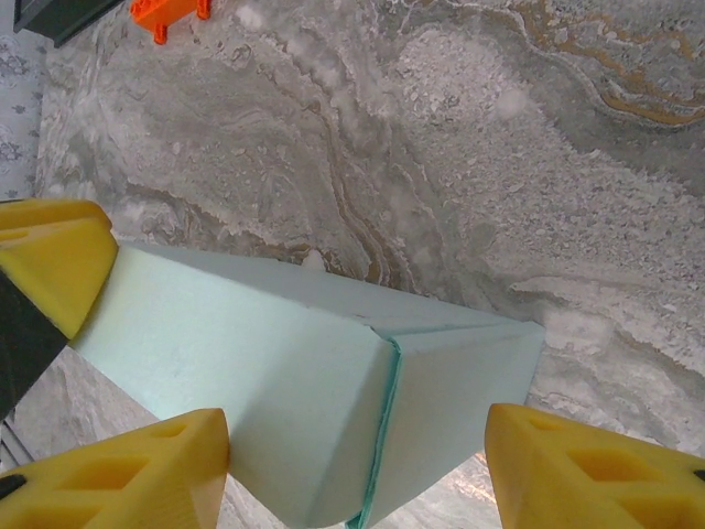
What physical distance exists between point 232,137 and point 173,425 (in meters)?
0.246

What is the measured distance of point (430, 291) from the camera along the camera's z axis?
0.194 m

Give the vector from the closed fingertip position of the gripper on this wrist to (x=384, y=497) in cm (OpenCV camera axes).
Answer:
(0.6, 1.9, 0.7)

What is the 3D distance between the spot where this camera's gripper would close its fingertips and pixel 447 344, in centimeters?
3.0

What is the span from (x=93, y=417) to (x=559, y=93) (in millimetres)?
475

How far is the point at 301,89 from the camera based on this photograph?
0.826 feet

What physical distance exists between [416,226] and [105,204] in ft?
1.166

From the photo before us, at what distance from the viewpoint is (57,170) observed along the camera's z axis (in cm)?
51.1

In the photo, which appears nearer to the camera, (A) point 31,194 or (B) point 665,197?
(B) point 665,197

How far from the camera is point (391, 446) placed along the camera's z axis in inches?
3.80

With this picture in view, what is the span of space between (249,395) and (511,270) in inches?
4.56

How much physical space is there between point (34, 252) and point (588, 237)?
0.186 meters

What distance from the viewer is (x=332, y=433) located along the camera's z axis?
8.5cm

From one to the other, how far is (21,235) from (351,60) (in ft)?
0.562

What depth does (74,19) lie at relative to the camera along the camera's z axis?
458 millimetres

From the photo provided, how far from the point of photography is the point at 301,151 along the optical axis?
250mm

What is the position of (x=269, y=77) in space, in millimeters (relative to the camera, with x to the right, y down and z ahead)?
(-53, -118, 270)

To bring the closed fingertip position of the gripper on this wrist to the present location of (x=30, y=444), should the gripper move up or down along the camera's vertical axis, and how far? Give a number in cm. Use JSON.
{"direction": "down", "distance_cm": 19.3}

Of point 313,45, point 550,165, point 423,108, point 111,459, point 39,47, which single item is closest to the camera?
point 111,459

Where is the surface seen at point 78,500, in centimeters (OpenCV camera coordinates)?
(-3.8, 3.3, 5.9)

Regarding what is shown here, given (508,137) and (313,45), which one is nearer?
(508,137)

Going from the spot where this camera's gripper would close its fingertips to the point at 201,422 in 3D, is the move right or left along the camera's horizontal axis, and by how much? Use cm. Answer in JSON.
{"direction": "left", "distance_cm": 3.1}

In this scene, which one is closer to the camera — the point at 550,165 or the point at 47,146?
the point at 550,165

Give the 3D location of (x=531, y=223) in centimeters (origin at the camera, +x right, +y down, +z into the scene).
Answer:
(6.9, -1.6, 16.7)

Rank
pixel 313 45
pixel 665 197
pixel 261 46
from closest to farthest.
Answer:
pixel 665 197, pixel 313 45, pixel 261 46

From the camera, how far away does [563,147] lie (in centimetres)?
16.1

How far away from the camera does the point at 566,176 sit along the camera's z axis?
160 millimetres
